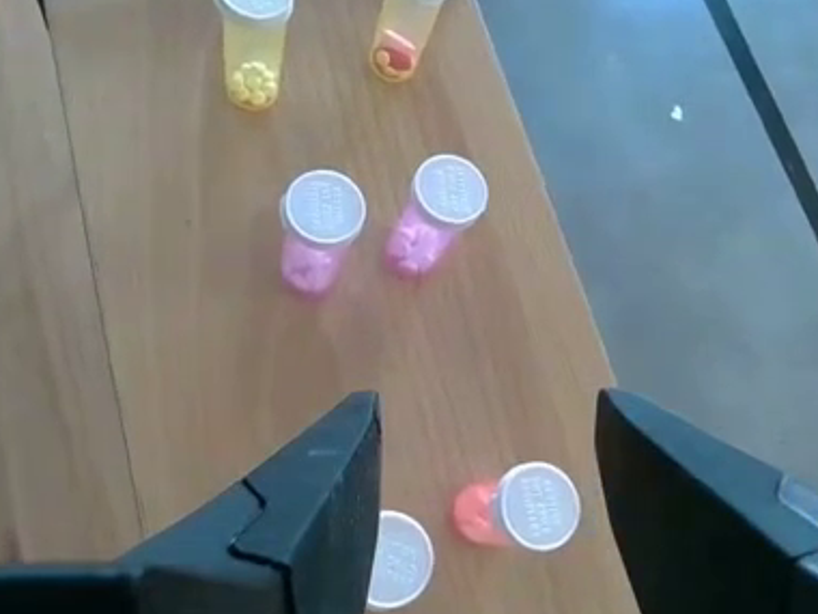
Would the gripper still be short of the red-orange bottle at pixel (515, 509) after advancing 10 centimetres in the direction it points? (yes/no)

No.

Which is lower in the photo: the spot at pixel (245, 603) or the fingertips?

The spot at pixel (245, 603).

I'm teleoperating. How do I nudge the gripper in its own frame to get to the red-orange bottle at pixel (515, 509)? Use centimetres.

Right 1.4 centimetres, then down 7.9 centimetres, then forward 8.0 centimetres.

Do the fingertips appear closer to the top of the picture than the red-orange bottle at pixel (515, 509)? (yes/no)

Yes.

